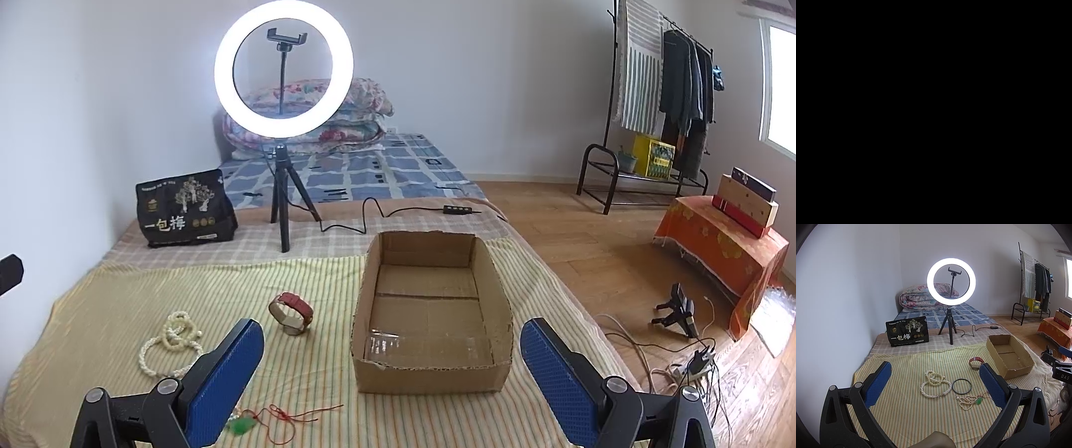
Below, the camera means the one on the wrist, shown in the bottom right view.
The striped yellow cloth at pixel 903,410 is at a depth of 0.257 meters.
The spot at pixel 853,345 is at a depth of 0.399 meters.
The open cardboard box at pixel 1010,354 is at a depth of 0.437 meters.
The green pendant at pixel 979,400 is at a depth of 0.270 meters.
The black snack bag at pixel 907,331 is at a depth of 0.583 meters.
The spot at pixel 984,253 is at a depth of 1.372 meters.
